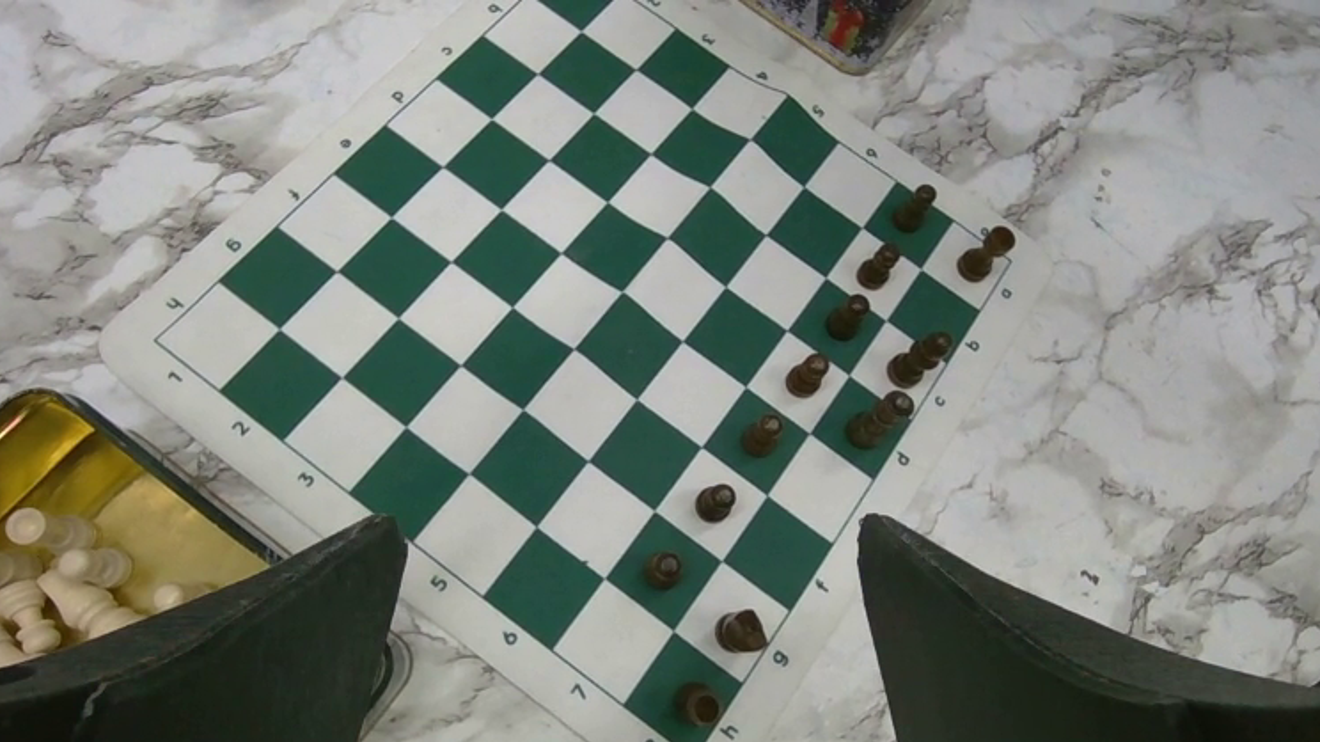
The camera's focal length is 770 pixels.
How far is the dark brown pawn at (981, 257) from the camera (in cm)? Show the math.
Real span ≈ 3.2 cm
Edges: (964, 275), (1008, 231)
Span in pixels = √((1008 - 964)² + (275 - 231)²) = 62 px
Depth = focal length · real span / span in pixels = 770 · 3.2 / 62 = 39.7 cm
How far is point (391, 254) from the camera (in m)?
0.361
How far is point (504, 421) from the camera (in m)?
0.345
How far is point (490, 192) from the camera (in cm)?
37.7
